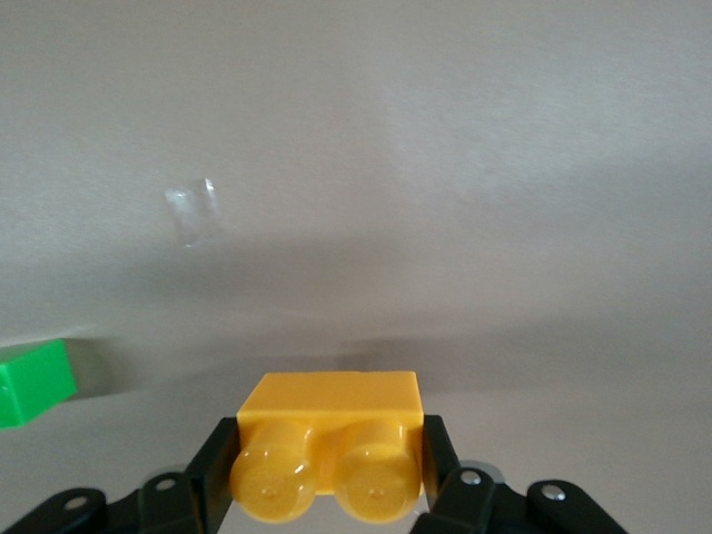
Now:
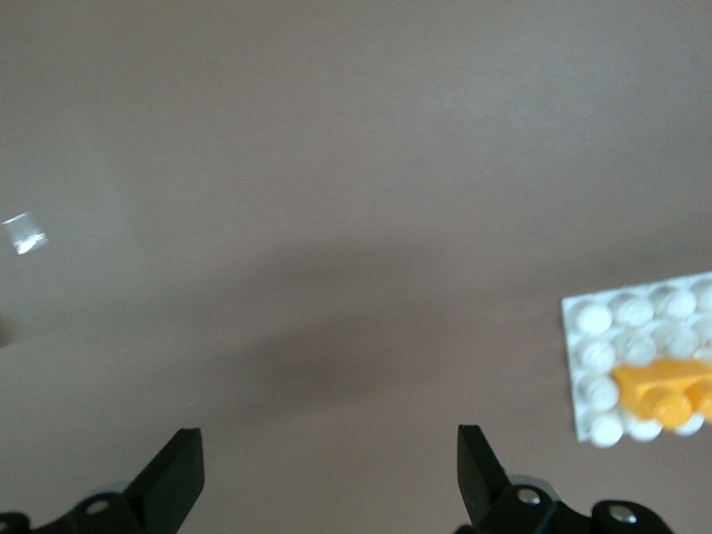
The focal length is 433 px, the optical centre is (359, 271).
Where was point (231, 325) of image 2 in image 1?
[505, 404]
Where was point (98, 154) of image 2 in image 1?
[345, 99]
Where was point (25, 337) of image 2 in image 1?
[150, 387]
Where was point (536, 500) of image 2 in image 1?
on the gripper
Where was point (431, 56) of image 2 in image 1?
out of view
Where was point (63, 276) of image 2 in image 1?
[238, 295]
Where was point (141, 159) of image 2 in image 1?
[419, 119]
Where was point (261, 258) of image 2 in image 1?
[581, 305]
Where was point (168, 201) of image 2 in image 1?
[448, 195]
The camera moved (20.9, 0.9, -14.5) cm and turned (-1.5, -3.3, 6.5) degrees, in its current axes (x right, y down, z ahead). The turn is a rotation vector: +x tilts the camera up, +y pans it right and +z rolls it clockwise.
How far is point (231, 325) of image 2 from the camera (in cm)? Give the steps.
Match in image 1: (505, 404)
Lens distortion: small
Without the rotation = (505, 404) rotated by (1.5, 3.3, -6.5) degrees = (546, 376)
Shift in x = 546 - 231 = 315 px
Pixels from centre = 546 - 359 = 187 px
Depth = (focal length * move right - pixels from centre * move ahead) / shift = (433 * 20.9 - 187 * (-14.5)) / 315 = (9049.7 - (-2711.5)) / 315 = 11761.2 / 315 = 37.3 cm
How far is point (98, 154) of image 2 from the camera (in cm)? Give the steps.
Match in image 1: (345, 99)
Lens distortion: small
Without the rotation = (345, 99) rotated by (1.5, 3.3, -6.5) degrees = (350, 87)
Shift in x = 350 - 98 = 252 px
Pixels from centre = 350 - 359 = -9 px
Depth = (focal length * move right - pixels from centre * move ahead) / shift = (433 * 20.9 - (-9) * (-14.5)) / 252 = (9049.7 - 130.5) / 252 = 8919.2 / 252 = 35.4 cm
